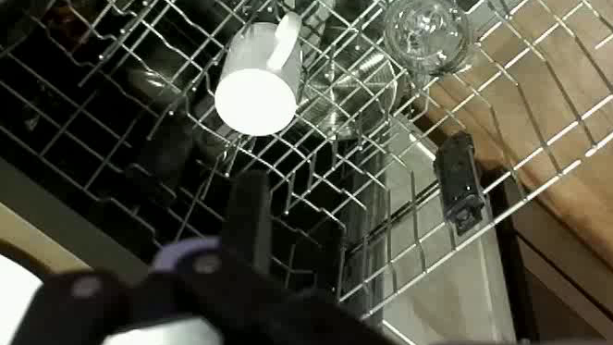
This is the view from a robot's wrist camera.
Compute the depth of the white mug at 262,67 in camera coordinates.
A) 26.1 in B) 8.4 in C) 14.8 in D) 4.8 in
A) 26.1 in
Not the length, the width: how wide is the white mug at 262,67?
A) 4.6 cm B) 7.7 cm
B) 7.7 cm
